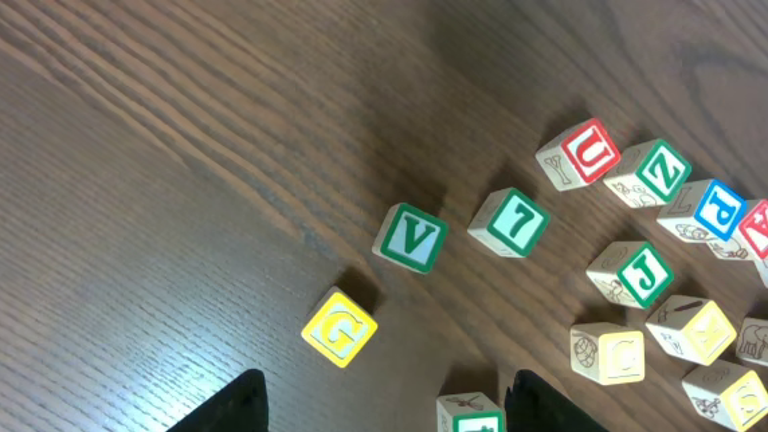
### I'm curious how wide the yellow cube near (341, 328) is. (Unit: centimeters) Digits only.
3.3

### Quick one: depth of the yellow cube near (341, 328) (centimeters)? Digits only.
22.9

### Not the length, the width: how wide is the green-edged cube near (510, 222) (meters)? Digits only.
0.037

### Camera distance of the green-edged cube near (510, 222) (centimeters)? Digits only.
24.5

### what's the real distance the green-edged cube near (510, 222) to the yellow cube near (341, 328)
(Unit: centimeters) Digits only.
11.0

